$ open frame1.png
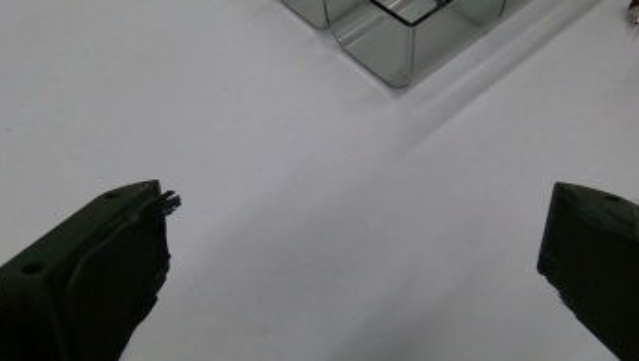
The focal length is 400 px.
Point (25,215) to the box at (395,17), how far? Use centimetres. About 19.7cm
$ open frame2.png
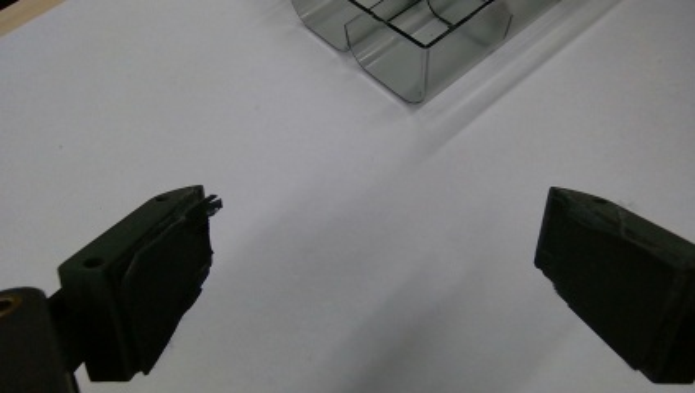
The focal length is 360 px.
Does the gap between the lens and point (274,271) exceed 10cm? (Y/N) Y
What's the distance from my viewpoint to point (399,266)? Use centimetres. About 15.6cm
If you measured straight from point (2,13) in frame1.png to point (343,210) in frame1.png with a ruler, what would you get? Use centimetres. About 29.1cm
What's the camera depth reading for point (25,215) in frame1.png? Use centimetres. About 19.8cm
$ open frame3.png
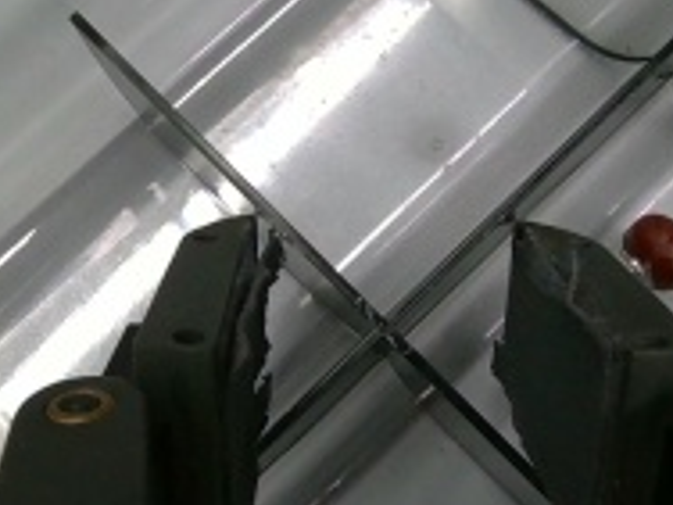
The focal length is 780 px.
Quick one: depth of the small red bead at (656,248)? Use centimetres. About 10.6cm
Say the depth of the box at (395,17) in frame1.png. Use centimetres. About 15.9cm
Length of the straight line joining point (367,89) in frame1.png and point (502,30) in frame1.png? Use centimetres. About 7.8cm
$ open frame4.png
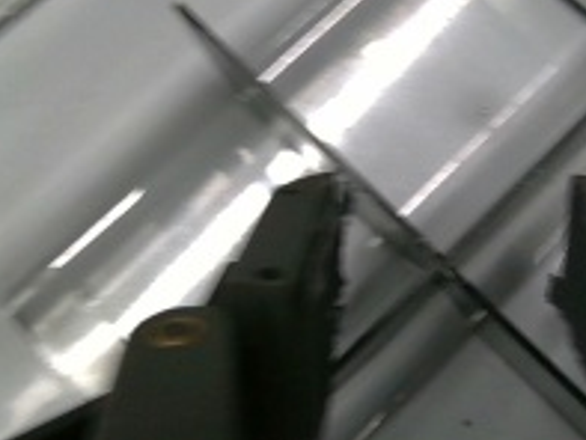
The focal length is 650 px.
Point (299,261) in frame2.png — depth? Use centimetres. About 16.4cm
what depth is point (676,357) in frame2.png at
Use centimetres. About 6.3cm
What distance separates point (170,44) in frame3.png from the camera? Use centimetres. About 13.0cm
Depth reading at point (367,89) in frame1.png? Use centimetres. About 20.3cm
